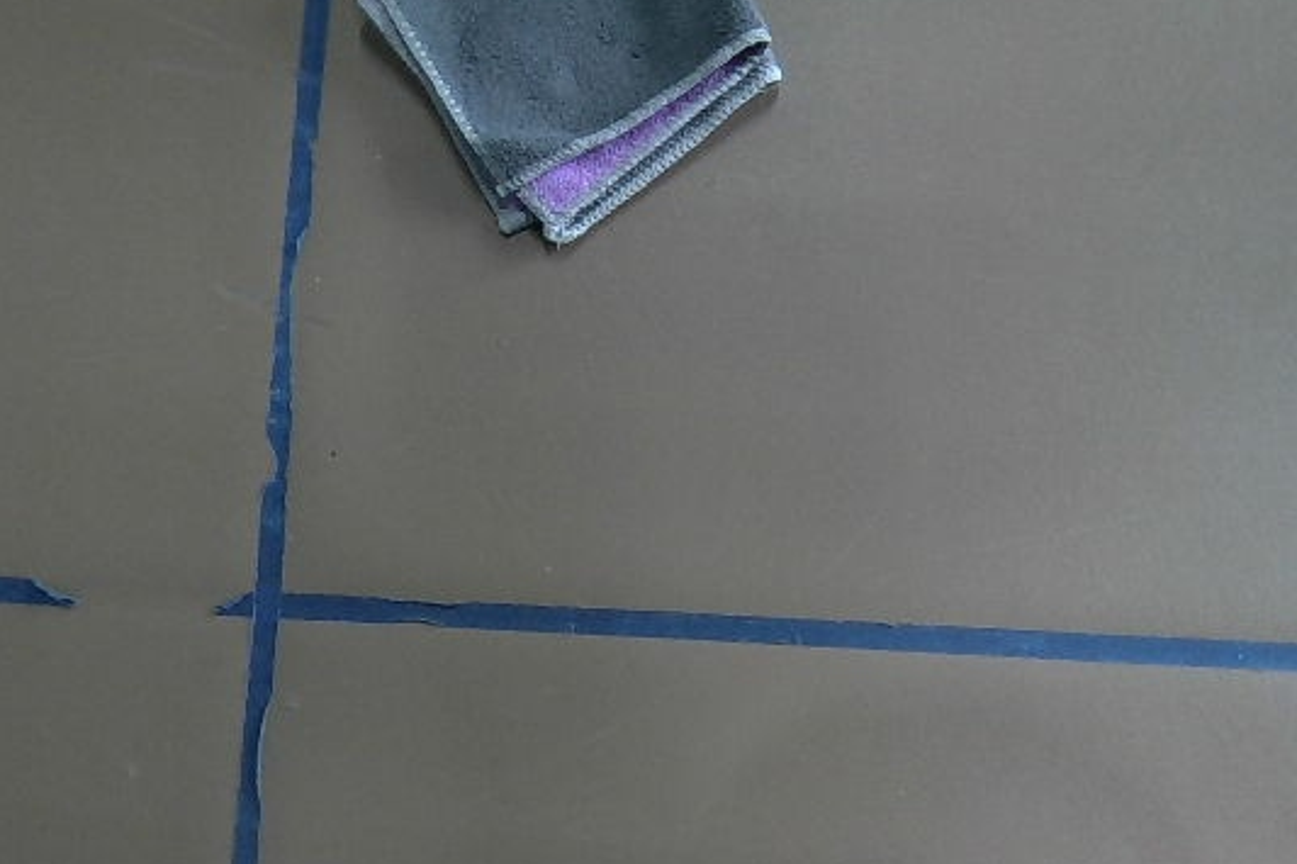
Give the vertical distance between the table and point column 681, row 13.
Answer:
It's 16 mm up.
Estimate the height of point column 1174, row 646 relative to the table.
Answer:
It's 0 mm up.
